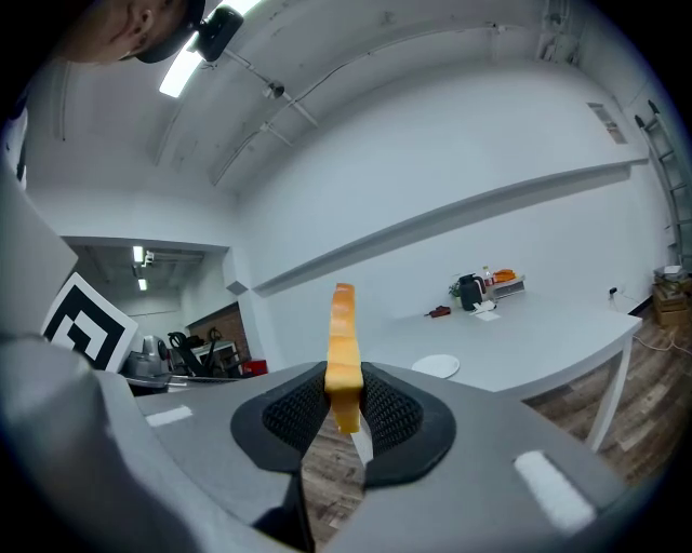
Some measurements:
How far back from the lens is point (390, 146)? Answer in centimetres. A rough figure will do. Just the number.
109

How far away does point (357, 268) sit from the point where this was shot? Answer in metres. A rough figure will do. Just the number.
1.40

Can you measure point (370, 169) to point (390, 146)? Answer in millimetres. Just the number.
262

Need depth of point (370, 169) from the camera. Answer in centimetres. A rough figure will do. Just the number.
118

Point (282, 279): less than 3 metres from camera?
Yes

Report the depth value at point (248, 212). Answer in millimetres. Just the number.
1911

